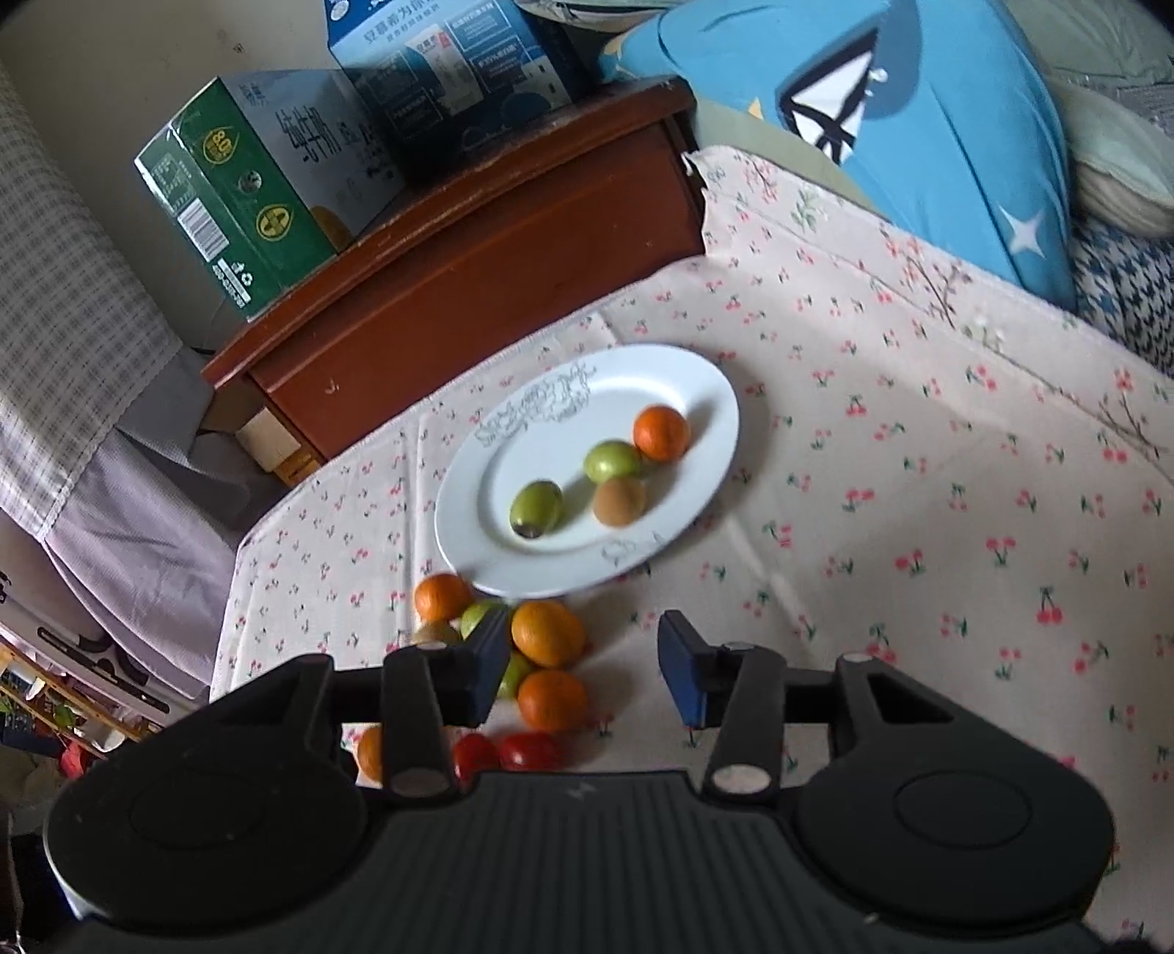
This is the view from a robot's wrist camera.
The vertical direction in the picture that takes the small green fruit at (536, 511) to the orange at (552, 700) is down.
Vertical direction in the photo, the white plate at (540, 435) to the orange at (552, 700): down.
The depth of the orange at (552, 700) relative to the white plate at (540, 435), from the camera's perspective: closer.
